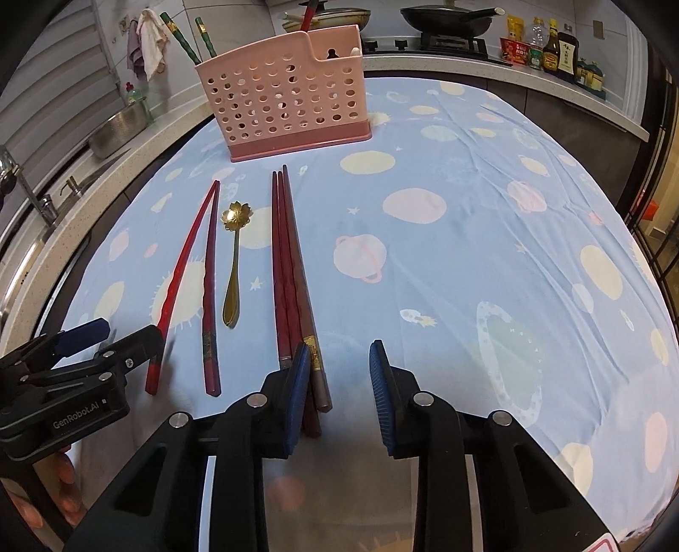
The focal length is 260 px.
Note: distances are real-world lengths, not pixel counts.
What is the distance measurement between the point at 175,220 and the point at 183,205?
0.089 ft

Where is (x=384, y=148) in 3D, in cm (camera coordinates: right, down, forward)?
(4.6, -14.7, 25.3)

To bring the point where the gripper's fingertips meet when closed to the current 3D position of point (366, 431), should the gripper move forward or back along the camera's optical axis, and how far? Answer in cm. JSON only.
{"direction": "back", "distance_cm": 2.1}

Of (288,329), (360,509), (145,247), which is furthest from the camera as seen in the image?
(145,247)

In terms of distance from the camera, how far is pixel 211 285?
173mm

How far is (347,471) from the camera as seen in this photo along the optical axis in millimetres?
98

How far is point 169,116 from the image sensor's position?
0.516 metres

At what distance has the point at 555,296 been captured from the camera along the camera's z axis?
12.8cm

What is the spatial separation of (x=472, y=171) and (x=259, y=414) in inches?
9.86

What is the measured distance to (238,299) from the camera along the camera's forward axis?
0.164 metres

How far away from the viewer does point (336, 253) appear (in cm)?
17.4

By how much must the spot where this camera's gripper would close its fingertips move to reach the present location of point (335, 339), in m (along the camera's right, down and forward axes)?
(-0.004, -0.008, 0.009)

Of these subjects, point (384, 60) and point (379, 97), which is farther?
point (384, 60)

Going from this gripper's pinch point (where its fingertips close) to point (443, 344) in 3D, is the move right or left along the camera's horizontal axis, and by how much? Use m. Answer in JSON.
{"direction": "right", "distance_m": 0.052}

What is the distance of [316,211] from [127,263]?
0.218 metres

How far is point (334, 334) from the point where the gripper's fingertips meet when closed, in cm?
1.6

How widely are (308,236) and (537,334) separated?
0.165 metres

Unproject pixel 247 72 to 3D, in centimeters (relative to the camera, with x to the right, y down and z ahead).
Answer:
(-10.0, -22.5, 19.7)

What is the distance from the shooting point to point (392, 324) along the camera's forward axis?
0.139 metres

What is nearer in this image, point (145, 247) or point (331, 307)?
point (331, 307)

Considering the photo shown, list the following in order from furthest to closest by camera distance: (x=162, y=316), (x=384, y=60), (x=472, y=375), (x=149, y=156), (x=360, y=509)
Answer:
(x=384, y=60) > (x=149, y=156) > (x=162, y=316) > (x=472, y=375) > (x=360, y=509)

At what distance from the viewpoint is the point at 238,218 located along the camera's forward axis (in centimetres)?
20.3

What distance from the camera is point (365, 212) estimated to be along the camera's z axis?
0.194 m

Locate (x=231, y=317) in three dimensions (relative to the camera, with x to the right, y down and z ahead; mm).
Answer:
(-69, 20, 154)

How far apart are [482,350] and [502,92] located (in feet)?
2.382

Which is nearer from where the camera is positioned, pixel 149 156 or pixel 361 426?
pixel 361 426

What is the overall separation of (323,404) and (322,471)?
0.034 metres
